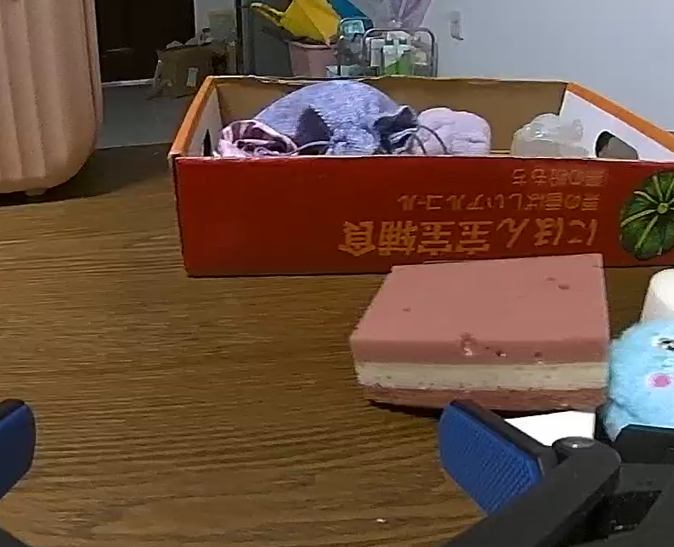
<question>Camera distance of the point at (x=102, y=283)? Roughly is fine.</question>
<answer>34 centimetres</answer>
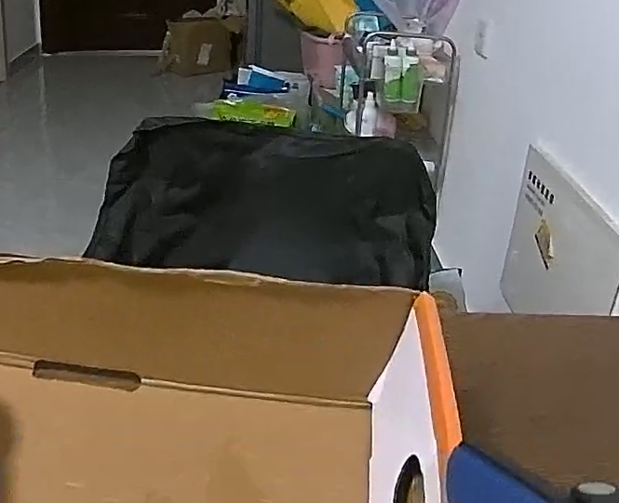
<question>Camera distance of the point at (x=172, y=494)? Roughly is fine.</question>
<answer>28 centimetres</answer>
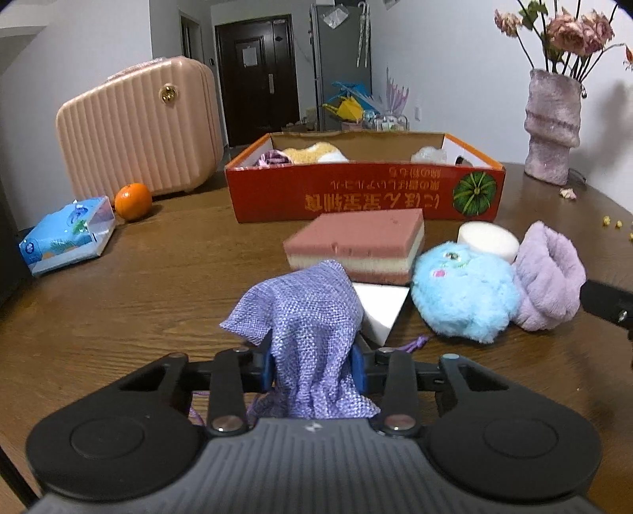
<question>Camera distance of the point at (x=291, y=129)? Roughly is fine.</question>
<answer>389 centimetres</answer>
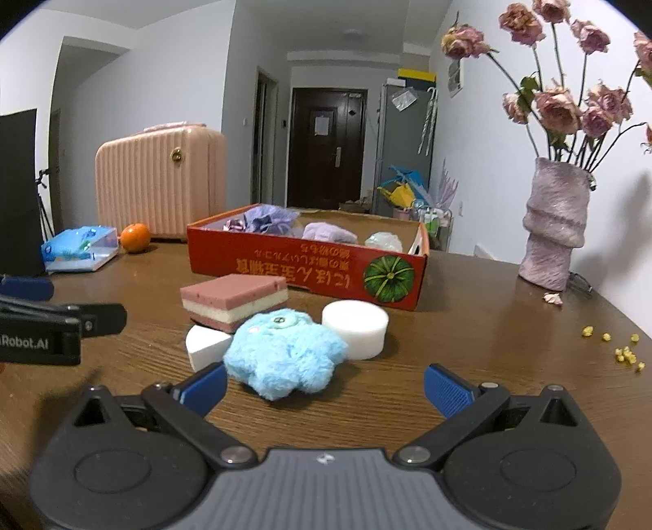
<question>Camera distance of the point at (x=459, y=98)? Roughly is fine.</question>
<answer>170 centimetres</answer>
